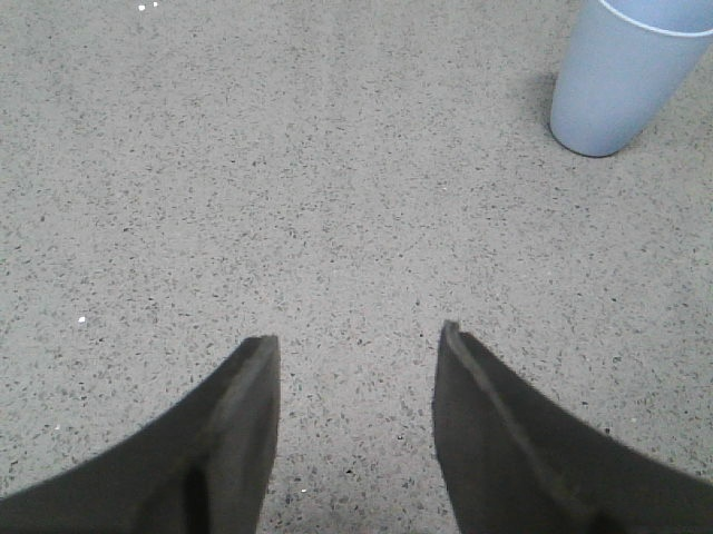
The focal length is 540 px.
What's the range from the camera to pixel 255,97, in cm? 39.8
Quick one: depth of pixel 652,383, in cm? 28.7
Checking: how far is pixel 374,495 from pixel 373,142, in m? 0.226
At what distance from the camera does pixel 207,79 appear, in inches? 16.0
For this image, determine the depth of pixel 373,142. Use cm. 37.8
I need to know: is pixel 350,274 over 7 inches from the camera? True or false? true
